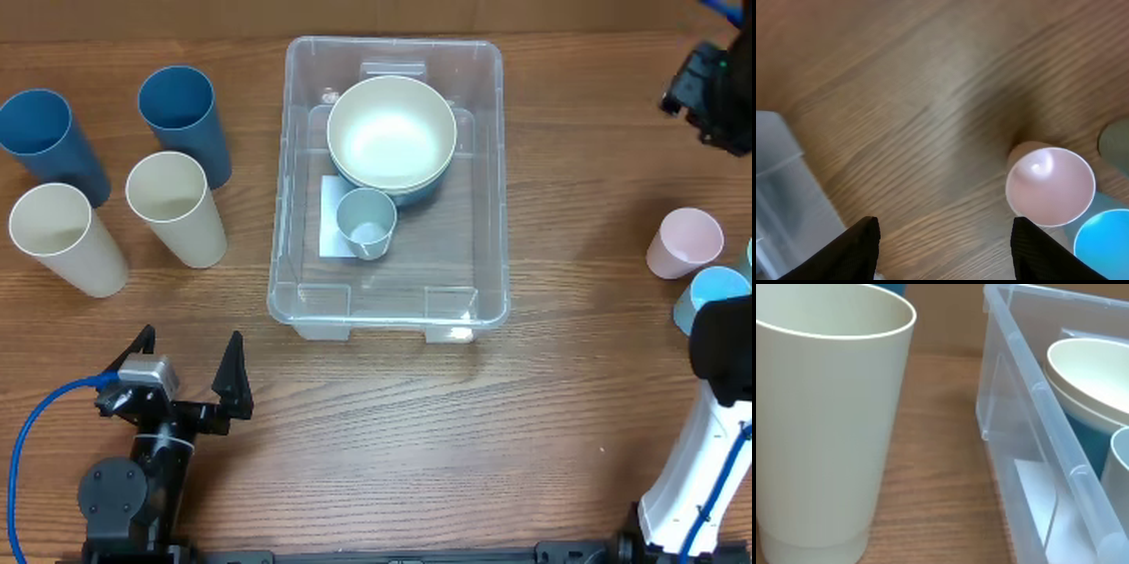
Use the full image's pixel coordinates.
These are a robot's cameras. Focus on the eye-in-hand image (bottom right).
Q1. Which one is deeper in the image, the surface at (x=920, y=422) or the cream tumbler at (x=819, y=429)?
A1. My answer is the surface at (x=920, y=422).

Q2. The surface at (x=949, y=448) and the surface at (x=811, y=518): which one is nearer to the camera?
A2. The surface at (x=811, y=518) is the nearer one.

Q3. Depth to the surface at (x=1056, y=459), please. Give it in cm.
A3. Depth: 22.0 centimetres.

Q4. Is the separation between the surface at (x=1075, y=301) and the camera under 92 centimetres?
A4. yes

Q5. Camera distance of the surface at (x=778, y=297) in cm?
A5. Its depth is about 25.3 centimetres.

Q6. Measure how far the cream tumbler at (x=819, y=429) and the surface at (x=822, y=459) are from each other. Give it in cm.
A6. Roughly 1.9 centimetres.

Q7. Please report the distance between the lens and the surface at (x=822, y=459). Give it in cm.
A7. About 23.6 centimetres from the camera.

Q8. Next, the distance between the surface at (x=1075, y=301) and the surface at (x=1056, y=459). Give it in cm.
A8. Close to 30.0 centimetres.

